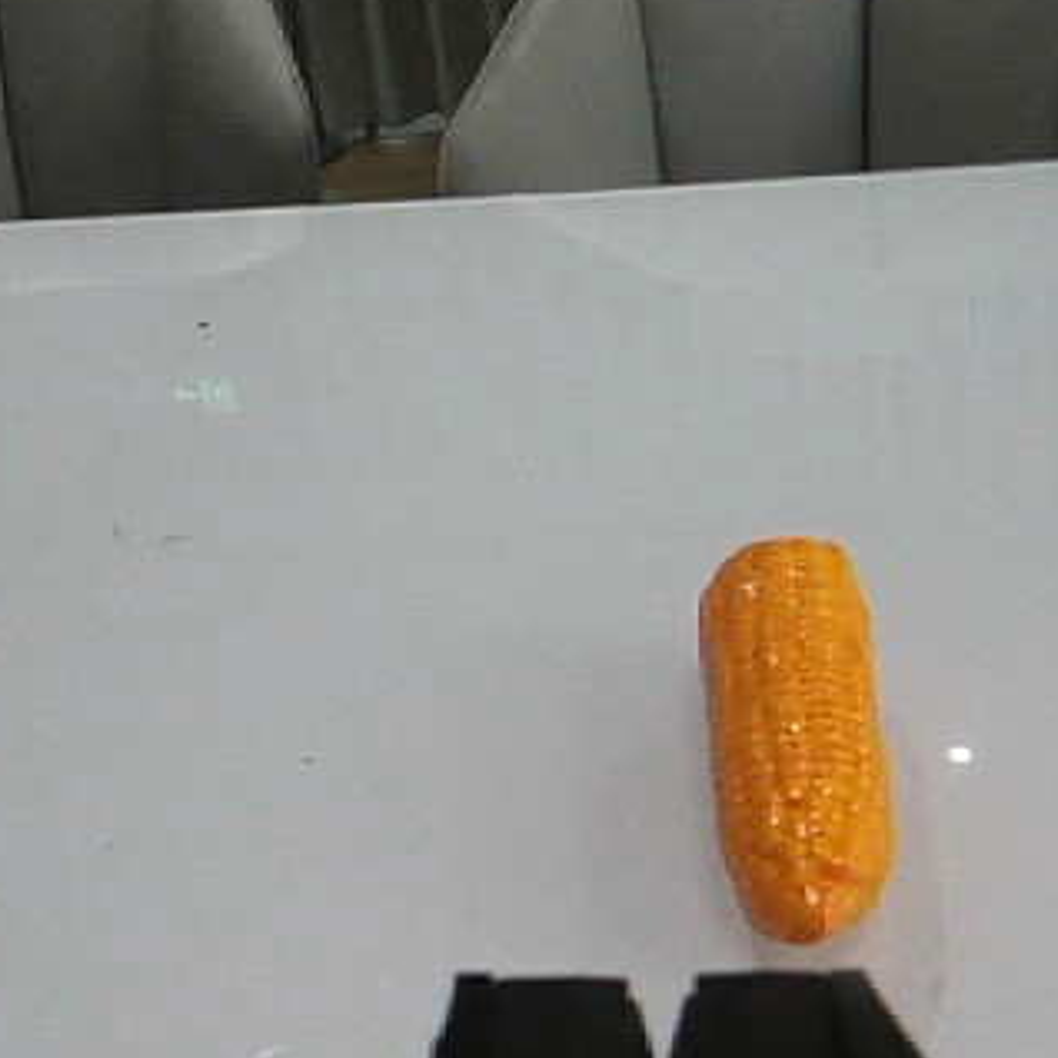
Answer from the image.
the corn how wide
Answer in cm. The corn is roughly 3.9 cm across.
